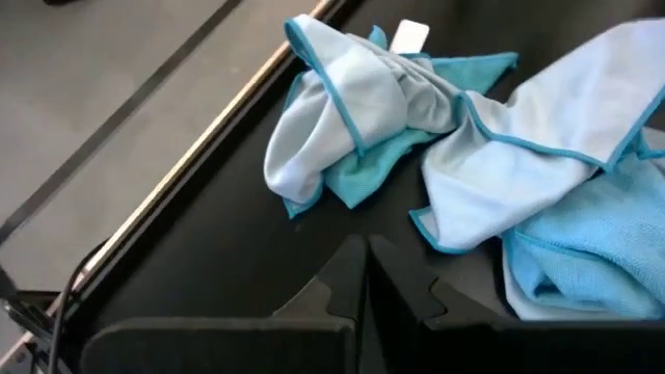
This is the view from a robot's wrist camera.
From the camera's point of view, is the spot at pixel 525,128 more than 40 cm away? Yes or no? no
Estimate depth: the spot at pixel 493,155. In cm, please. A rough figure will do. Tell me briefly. Approximately 31 cm.
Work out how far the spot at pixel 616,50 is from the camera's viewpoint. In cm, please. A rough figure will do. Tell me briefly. Looks like 30 cm.
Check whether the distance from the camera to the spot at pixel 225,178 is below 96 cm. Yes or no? yes
